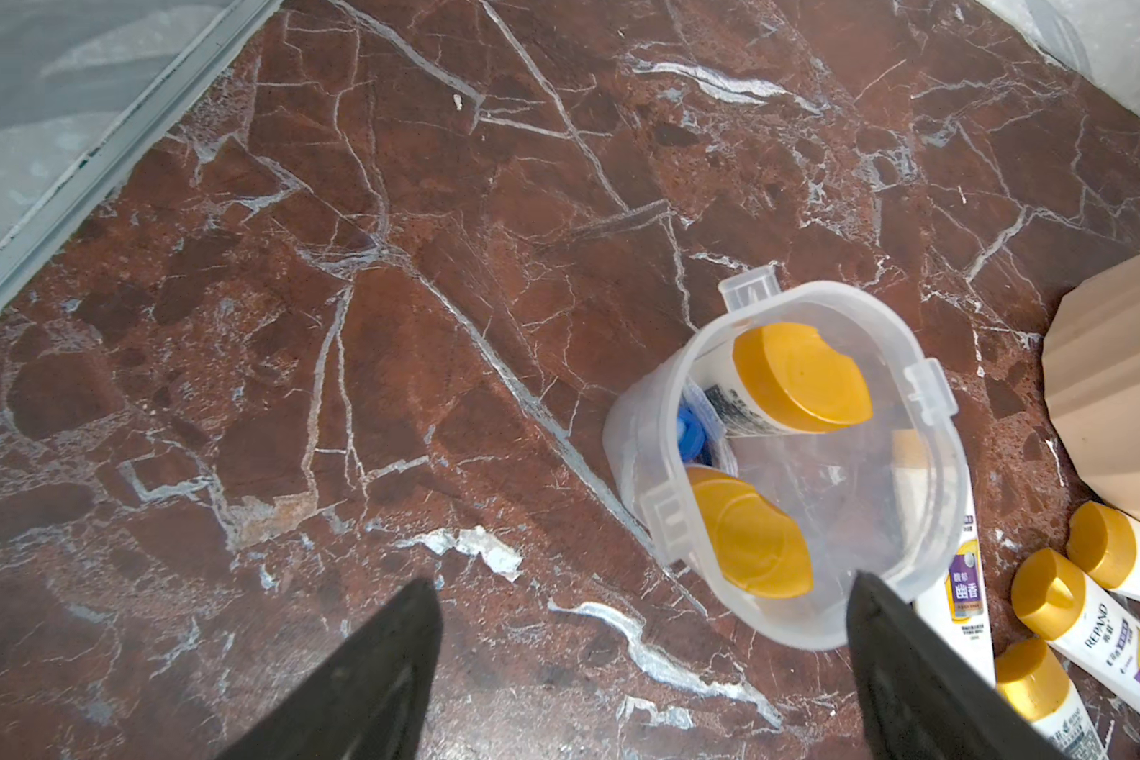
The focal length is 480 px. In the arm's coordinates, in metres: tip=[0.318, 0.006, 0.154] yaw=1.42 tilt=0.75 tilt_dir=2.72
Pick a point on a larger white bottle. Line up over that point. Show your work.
Larger white bottle: pixel (1064, 607)
Where the gripper would land: (566, 518)
Error right in the image ≈ 0.262 m
Error up in the image ≈ -0.046 m
Image right, in the arm's axes = (cos(yaw), sin(yaw)) = (cos(1.42), sin(1.42)) = (0.150, 0.989)
Image up, in the arm's axes = (-sin(yaw), cos(yaw)) = (-0.989, 0.150)
Move = error right · image right + error up · image up = 0.262 · (0.150, 0.989) + (-0.046) · (-0.989, 0.150) = (0.085, 0.252) m
Goal = tip + move = (0.318, 0.006) + (0.085, 0.252) = (0.403, 0.258) m
Distance to move = √(0.085² + 0.252²) = 0.266 m
Lined up already (within 0.02 m)? 0.266 ≥ 0.02, so no
